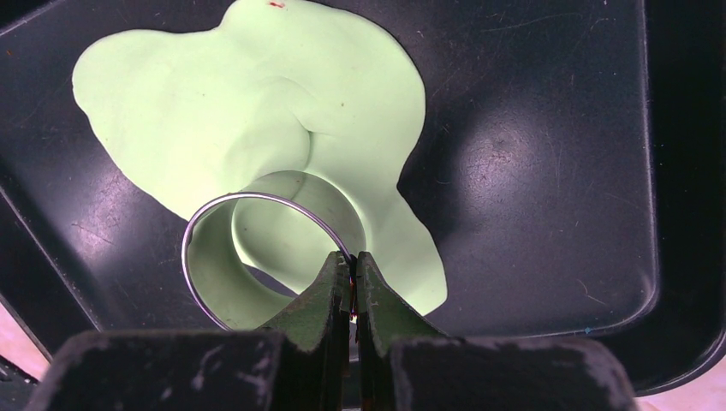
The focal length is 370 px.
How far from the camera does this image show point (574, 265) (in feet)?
0.531

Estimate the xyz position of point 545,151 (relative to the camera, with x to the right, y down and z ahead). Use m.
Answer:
(0.072, -0.022, 0.146)

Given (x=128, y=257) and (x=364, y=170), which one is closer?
(x=364, y=170)

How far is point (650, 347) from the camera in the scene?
15.8 centimetres

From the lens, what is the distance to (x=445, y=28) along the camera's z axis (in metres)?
0.135

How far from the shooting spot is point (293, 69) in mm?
147

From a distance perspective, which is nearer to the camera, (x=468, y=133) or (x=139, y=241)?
(x=468, y=133)

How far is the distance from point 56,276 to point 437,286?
0.227 meters

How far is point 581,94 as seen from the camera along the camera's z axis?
13.5 cm

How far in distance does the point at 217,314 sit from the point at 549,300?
0.147 m

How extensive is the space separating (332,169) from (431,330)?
99 mm

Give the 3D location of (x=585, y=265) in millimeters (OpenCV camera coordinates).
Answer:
(97, 25, 161)

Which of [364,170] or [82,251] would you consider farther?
[82,251]

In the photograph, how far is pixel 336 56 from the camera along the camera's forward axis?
0.468ft

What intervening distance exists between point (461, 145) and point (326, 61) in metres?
0.063

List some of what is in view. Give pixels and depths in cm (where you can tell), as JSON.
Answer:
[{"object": "dough", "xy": [231, 103], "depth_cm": 15.8}, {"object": "ring cutter", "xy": [330, 214]}]

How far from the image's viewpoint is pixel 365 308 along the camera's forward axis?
0.090m

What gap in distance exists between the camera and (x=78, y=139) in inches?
7.23
